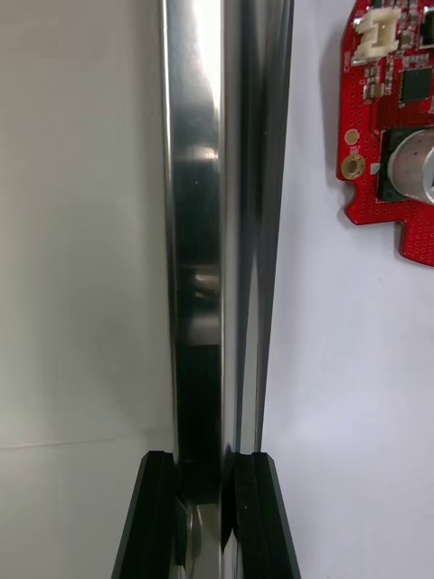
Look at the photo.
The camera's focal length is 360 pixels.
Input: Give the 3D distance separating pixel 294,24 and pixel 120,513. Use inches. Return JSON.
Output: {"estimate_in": 6}
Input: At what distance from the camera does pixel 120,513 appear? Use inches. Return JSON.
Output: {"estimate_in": 5}
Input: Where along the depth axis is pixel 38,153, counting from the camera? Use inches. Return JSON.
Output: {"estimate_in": 3}
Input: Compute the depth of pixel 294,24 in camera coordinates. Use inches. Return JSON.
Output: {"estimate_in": 3}
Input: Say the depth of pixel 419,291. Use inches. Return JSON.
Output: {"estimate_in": 4}
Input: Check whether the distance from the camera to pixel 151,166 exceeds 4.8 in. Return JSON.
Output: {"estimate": false}
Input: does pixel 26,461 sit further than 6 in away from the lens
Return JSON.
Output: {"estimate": false}
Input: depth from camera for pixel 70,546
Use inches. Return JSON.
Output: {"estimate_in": 5}
